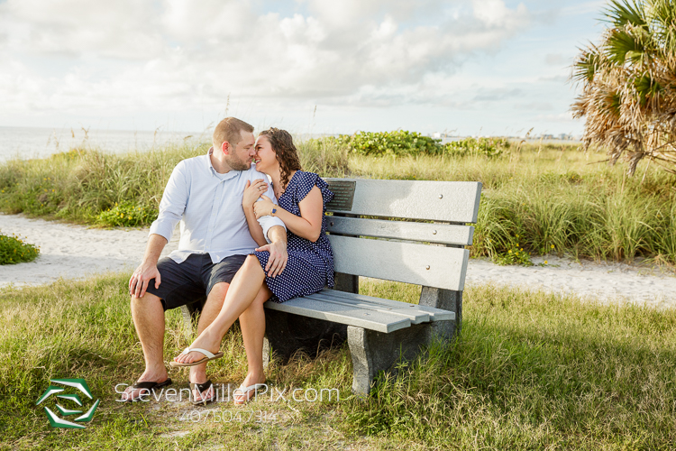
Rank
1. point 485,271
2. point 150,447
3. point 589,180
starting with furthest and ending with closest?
point 589,180
point 485,271
point 150,447

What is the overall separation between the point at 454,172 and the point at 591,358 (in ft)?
20.9

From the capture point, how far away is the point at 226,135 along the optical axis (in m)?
3.43

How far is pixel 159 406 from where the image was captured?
273cm

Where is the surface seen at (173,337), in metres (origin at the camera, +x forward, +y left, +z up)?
(3.47, 1.11, -0.76)

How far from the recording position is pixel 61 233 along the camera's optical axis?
8469mm

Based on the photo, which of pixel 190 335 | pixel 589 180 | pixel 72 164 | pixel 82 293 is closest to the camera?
pixel 190 335

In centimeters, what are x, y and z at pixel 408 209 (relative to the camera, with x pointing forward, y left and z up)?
(321, -44, 10)

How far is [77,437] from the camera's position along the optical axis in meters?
2.39

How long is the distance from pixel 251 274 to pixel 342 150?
28.5 ft

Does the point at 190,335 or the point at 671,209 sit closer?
the point at 190,335

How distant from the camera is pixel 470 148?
43.6 ft

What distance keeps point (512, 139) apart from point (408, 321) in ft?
31.3

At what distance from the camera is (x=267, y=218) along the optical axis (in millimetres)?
3238

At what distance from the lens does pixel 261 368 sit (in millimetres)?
2832

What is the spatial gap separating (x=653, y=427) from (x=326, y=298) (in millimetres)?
1731

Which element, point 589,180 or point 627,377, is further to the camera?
point 589,180

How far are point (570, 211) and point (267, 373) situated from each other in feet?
16.7

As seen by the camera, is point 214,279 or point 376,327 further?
point 214,279

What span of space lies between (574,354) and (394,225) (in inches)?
54.6

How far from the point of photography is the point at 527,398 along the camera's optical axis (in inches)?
100.0

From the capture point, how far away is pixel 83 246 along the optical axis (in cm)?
742

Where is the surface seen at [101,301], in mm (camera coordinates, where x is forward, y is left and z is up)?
(4129, 1899, -611)
